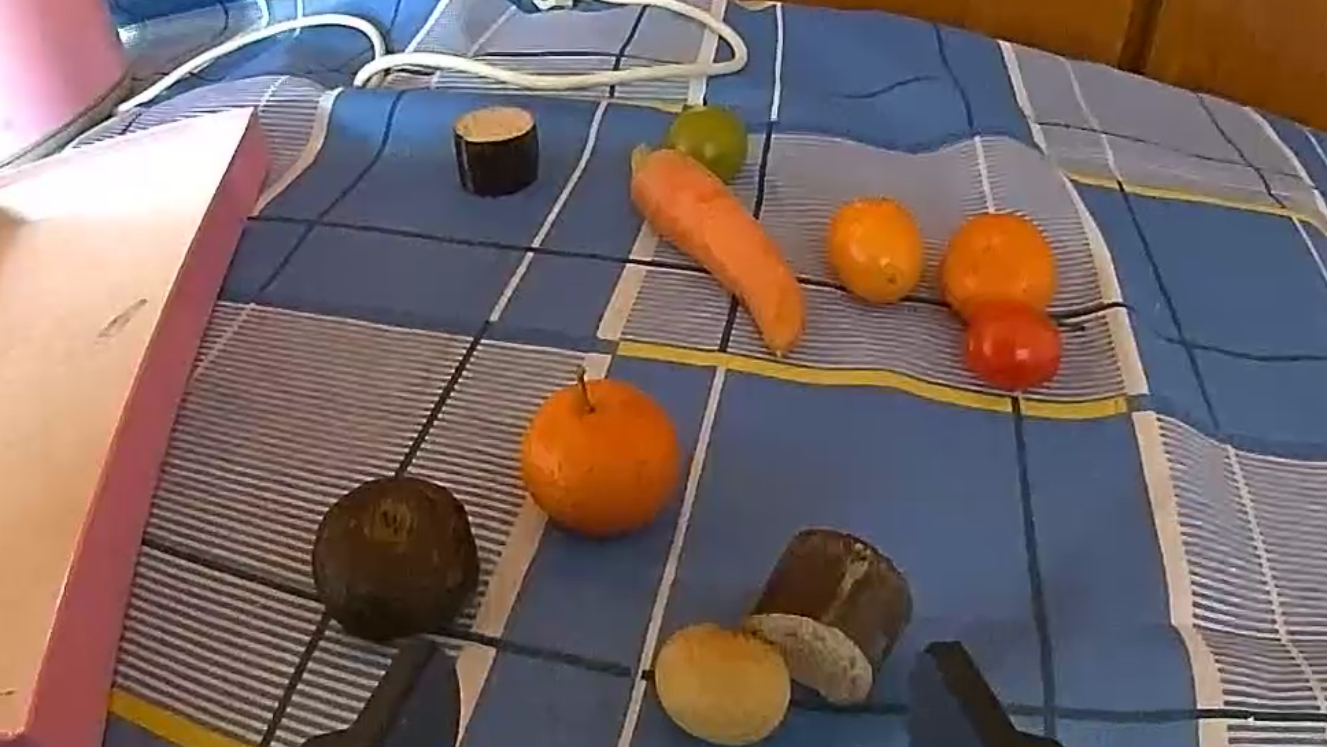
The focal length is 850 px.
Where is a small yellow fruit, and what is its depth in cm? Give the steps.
Location: (724, 684)
Opposite edges: (654, 668), (787, 703)
Size in pixels = √((787 - 654)² + (703 - 668)²) = 138 px
Actual size ≈ 2.8 cm
Depth = focal length · actual size / size in pixels = 850 · 2.8 / 138 = 17.2 cm
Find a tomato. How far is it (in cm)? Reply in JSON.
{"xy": [1013, 344], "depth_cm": 24.1}
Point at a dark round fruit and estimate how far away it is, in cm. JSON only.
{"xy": [396, 548], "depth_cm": 18.1}
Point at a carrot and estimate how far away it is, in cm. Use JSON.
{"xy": [679, 196], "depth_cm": 28.5}
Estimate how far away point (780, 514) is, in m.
0.217
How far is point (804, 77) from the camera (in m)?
0.392
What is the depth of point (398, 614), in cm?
17.8
